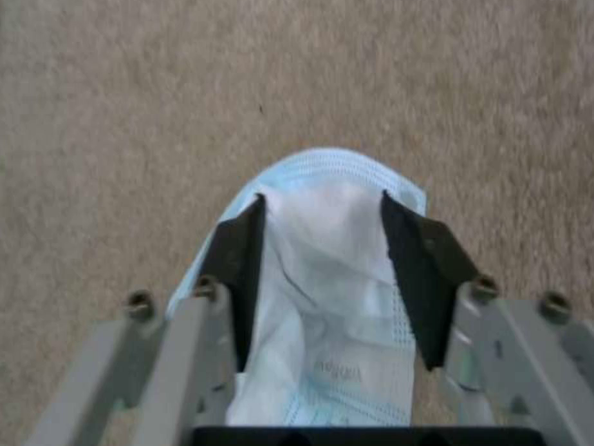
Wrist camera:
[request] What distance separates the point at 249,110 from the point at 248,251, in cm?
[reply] 9.8cm
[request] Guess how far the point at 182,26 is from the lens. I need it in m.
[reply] 0.187m
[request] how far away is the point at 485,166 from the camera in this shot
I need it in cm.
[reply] 16.1cm
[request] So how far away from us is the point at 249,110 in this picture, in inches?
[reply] 6.9in
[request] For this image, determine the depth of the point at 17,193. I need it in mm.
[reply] 182mm
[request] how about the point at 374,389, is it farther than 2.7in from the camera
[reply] yes
